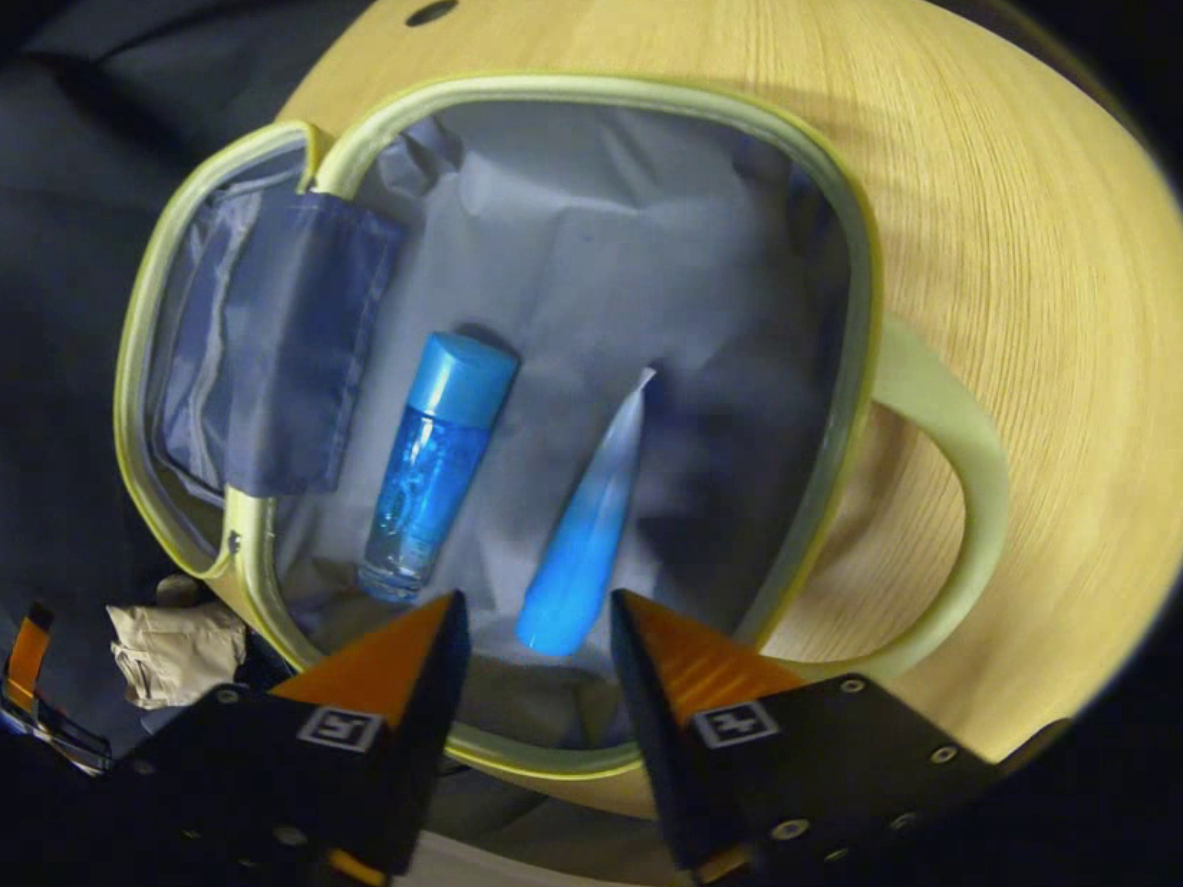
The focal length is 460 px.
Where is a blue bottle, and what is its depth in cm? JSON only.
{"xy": [435, 464], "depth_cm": 18.0}
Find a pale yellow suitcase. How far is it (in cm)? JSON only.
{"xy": [856, 306], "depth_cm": 9.5}
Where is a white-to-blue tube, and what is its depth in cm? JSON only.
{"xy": [590, 521], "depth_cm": 15.4}
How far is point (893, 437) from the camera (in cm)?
14.2
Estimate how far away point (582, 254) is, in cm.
17.9
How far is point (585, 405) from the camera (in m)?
0.18
